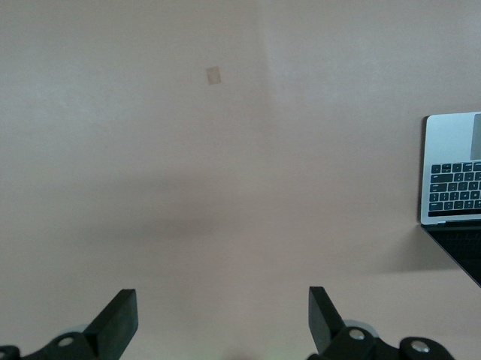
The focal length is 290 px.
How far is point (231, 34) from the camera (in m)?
0.511
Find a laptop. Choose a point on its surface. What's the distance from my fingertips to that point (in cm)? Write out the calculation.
Where the fingertips would meet: at (224, 293), depth ≈ 16.4 cm
Laptop: at (449, 217), depth ≈ 55.9 cm
Ahead = object depth - fingertip depth = 55.9 - 16.4 = 39.5 cm
Right of the fingertips ≈ 41.1 cm
Down from the fingertips ≈ 0.4 cm
Distance = √(ahead² + right² + down²) = √(39.5² + 41.1² + 0.4²) = 57.0 cm
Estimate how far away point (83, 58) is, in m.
0.531
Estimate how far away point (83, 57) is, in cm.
53.1
